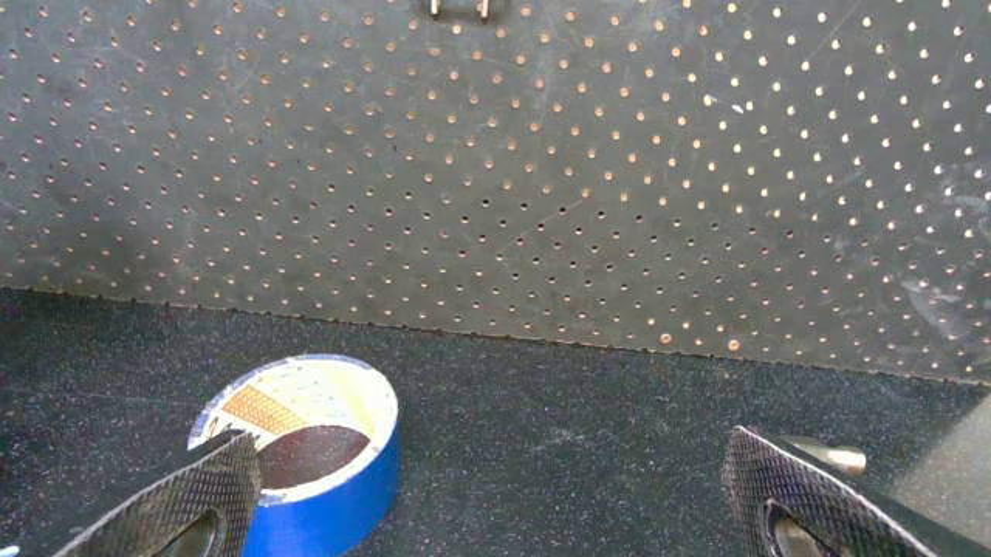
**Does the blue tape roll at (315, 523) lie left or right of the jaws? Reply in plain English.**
Measured against the claw, the blue tape roll at (315, 523) lies left.

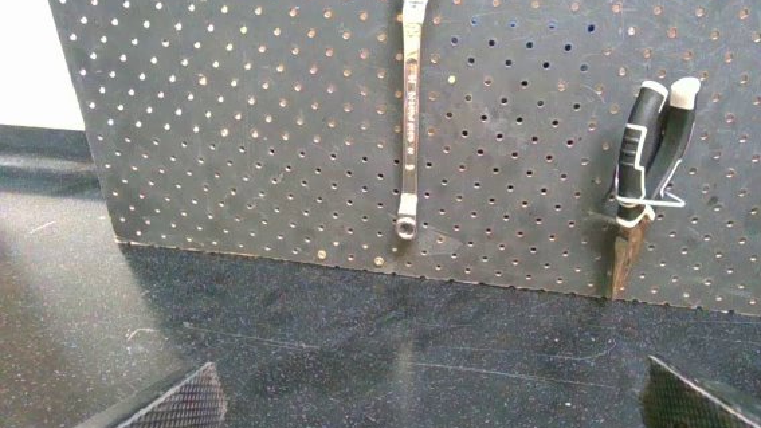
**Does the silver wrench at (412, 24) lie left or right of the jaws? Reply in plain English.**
Measured against the claw, the silver wrench at (412, 24) lies left.

